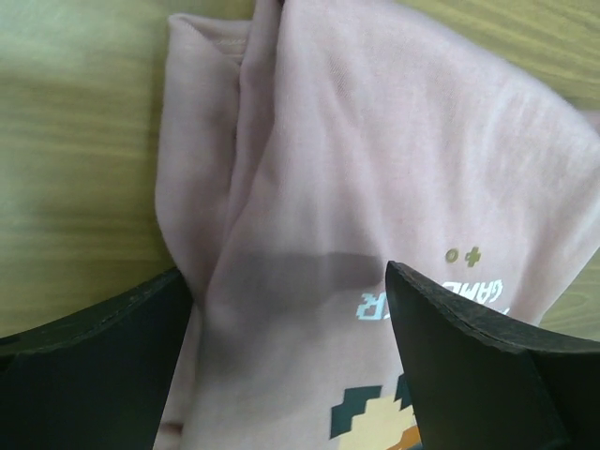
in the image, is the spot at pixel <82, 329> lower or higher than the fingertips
In the image, the spot at pixel <82, 329> appears lower than the fingertips.
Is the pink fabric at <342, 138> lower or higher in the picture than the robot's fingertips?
In the picture, the pink fabric at <342, 138> appears higher than the robot's fingertips.
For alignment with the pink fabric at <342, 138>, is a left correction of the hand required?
No.
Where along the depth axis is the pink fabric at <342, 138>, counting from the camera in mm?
It's about 135 mm away.
